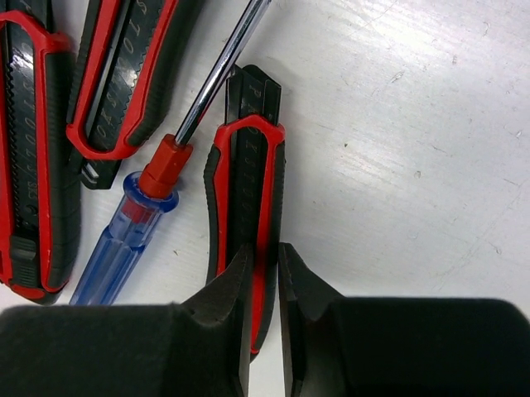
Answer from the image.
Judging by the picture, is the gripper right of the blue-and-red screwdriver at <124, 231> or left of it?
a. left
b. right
b.

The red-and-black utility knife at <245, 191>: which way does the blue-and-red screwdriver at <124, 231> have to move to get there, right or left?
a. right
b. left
a.

